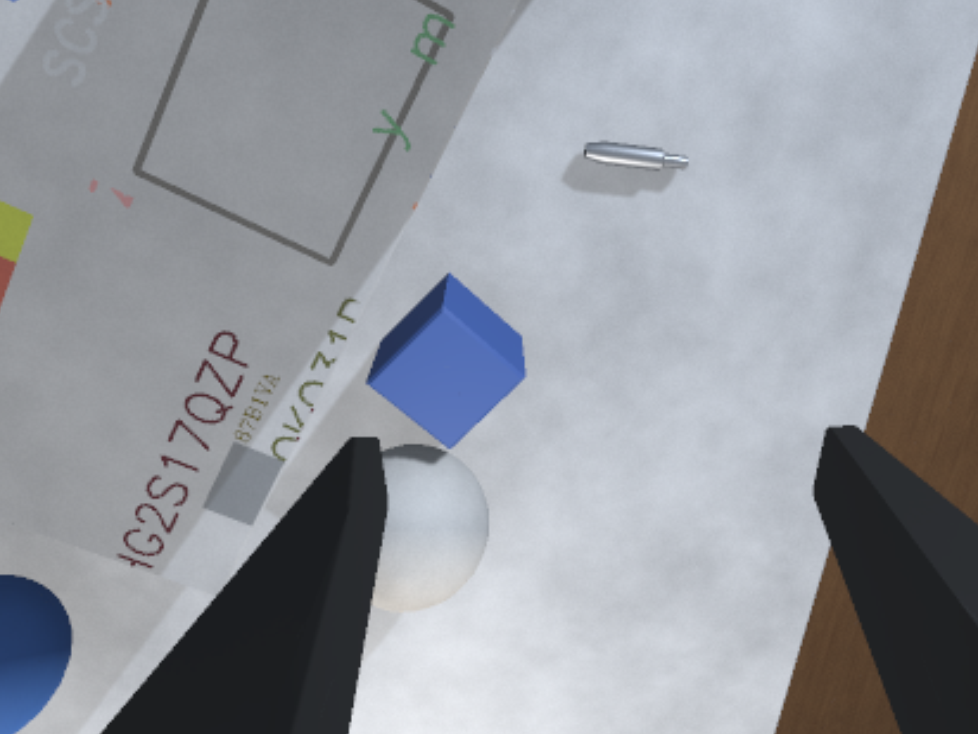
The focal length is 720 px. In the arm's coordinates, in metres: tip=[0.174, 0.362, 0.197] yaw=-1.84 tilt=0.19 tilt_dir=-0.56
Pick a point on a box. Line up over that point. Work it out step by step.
Box: at (124, 103)
Where the gripper would land: (535, 206)
Offset right in the image ~ -0.105 m
Offset up in the image ~ 0.051 m
Image right, in the arm's axes = (cos(yaw), sin(yaw)) = (cos(-1.84), sin(-1.84)) = (-0.266, -0.964)
Image up, in the arm's axes = (-sin(yaw), cos(yaw)) = (0.964, -0.266)
Move = offset right * image right + offset up * image up = -0.105 * (-0.266, -0.964) + 0.051 * (0.964, -0.266) = (0.077, 0.088) m
Goal = tip + move = (0.174, 0.362) + (0.077, 0.088) = (0.251, 0.450) m
Distance to move = sqrt(0.077**2 + 0.088**2) = 0.117 m
Lined up already (within 0.02 m)? 0.117 >= 0.02, so no
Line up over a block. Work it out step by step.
Block: at (447, 362)
Where the gripper would land: (535, 206)
Offset right in the image ~ -0.035 m
Offset up in the image ~ -0.048 m
Image right, in the arm's axes = (cos(yaw), sin(yaw)) = (cos(-1.84), sin(-1.84)) = (-0.266, -0.964)
Image up, in the arm's axes = (-sin(yaw), cos(yaw)) = (0.964, -0.266)
Move = offset right * image right + offset up * image up = -0.035 * (-0.266, -0.964) + (-0.048) * (0.964, -0.266) = (-0.037, 0.047) m
Goal = tip + move = (0.174, 0.362) + (-0.037, 0.047) = (0.137, 0.409) m
Distance to move = sqrt((-0.037)**2 + 0.047**2) = 0.060 m
Lined up already (within 0.02 m)? 0.060 >= 0.02, so no
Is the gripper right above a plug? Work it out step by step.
Plug: at (632, 155)
Where the gripper would land: (535, 206)
Offset right in the image ~ 0.039 m
Offset up in the image ~ 0.021 m
Image right, in the arm's axes = (cos(yaw), sin(yaw)) = (cos(-1.84), sin(-1.84)) = (-0.266, -0.964)
Image up, in the arm's axes = (-sin(yaw), cos(yaw)) = (0.964, -0.266)
Move = offset right * image right + offset up * image up = 0.039 * (-0.266, -0.964) + 0.021 * (0.964, -0.266) = (0.010, -0.043) m
Goal = tip + move = (0.174, 0.362) + (0.010, -0.043) = (0.184, 0.319) m
Distance to move = sqrt(0.010**2 + (-0.043)**2) = 0.044 m
Lined up (within 0.02 m)? 0.044 >= 0.02, so no
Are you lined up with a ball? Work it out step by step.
Ball: at (428, 528)
Where the gripper would land: (535, 206)
Offset right in the image ~ -0.044 m
Offset up in the image ~ -0.108 m
Image right, in the arm's axes = (cos(yaw), sin(yaw)) = (cos(-1.84), sin(-1.84)) = (-0.266, -0.964)
Image up, in the arm's axes = (-sin(yaw), cos(yaw)) = (0.964, -0.266)
Move = offset right * image right + offset up * image up = -0.044 * (-0.266, -0.964) + (-0.108) * (0.964, -0.266) = (-0.092, 0.071) m
Goal = tip + move = (0.174, 0.362) + (-0.092, 0.071) = (0.082, 0.433) m
Distance to move = sqrt((-0.092)**2 + 0.071**2) = 0.116 m
Lined up (within 0.02 m)? 0.116 >= 0.02, so no
